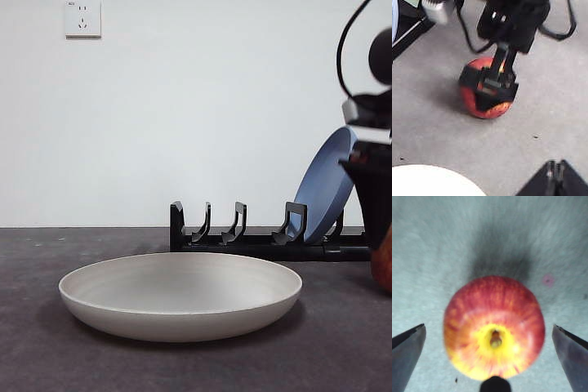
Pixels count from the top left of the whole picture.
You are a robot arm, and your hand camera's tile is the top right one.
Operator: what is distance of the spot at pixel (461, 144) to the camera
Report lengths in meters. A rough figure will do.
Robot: 0.54 meters.
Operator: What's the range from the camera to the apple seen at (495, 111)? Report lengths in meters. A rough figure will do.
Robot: 0.54 meters.
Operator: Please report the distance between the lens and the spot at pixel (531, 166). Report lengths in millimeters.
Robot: 525 millimeters.
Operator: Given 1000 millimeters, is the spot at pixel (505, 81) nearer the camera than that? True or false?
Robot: True.
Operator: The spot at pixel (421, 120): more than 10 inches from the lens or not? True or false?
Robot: True.
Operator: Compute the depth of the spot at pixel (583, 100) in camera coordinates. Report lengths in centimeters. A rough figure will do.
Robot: 59 centimeters.
